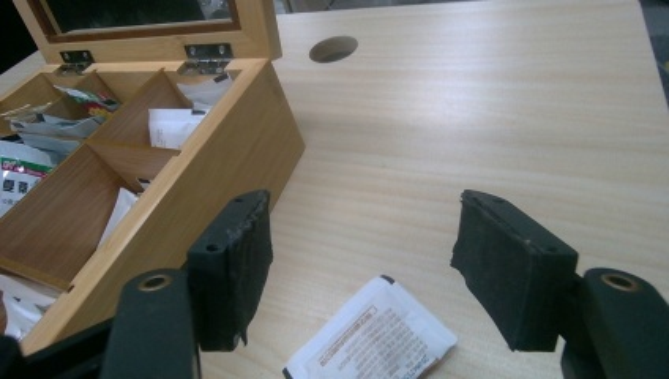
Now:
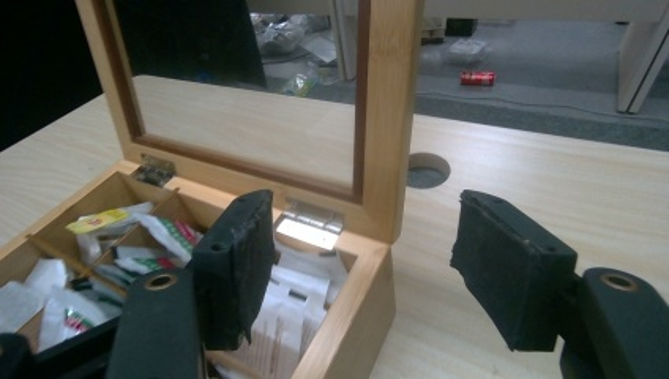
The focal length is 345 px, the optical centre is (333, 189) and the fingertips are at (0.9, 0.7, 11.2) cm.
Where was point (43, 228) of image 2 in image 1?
out of view
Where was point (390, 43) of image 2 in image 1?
out of view
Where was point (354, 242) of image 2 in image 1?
[240, 63]
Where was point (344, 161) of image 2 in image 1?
out of view
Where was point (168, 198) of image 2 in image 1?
[87, 76]
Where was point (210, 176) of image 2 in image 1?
[121, 51]
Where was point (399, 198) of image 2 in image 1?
[267, 11]
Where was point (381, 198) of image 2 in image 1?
[253, 16]
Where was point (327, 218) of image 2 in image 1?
[219, 53]
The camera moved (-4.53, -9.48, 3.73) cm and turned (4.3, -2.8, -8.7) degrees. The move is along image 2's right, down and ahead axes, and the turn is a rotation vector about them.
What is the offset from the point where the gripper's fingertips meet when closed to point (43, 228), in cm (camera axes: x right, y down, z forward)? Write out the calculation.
In image 1: out of view, so can't triangulate
Depth ≈ 22.7 cm
Right of the camera ≈ -19.4 cm
Down from the camera ≈ 2.6 cm
Offset = (right, down, depth) − fingertips = (-19.4, 2.6, 22.7) − (0.9, 0.7, 11.2) = (-20.3, 1.9, 11.5) cm
Is that point where the fingertips would close? no
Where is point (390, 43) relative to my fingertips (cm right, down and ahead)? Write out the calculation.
In image 1: out of view, so can't triangulate
Depth ≈ 13.6 cm
Right of the camera = (x − centre x) × depth ÷ focal length = (390 − 333) × 13.6 ÷ 345 = 2.2 cm
Down from the camera = (y − centre y) × depth ÷ focal length = (43 − 189) × 13.6 ÷ 345 = -5.8 cm
Offset = (right, down, depth) − fingertips = (2.2, -5.8, 13.6) − (0.9, 0.7, 11.2) = (1.3, -6.5, 2.4) cm
Is that point where the fingertips would close? no
